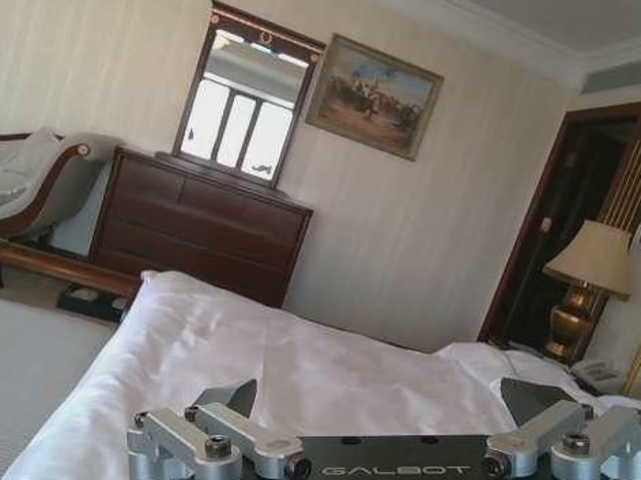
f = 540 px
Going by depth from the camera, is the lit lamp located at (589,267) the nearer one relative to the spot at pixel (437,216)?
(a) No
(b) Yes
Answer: (b) Yes
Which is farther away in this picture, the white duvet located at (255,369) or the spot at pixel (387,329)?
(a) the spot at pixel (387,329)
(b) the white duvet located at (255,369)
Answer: (a) the spot at pixel (387,329)
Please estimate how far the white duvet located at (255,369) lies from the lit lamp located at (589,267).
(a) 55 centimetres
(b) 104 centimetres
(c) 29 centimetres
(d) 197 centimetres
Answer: (d) 197 centimetres
